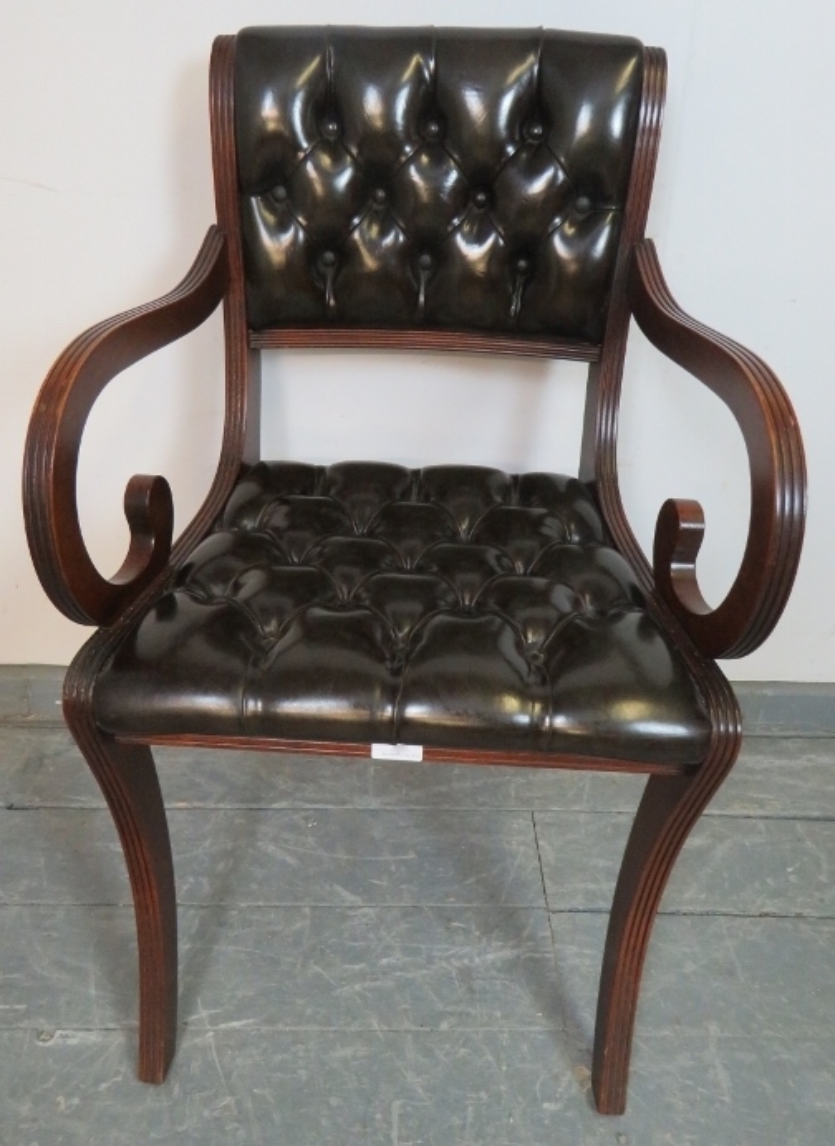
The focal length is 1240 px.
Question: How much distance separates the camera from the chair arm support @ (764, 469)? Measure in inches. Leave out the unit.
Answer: 33.0

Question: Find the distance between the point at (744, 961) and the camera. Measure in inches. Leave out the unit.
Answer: 46.1

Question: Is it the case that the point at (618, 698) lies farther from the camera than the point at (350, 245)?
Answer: no

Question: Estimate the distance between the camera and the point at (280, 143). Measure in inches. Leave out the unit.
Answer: 42.9

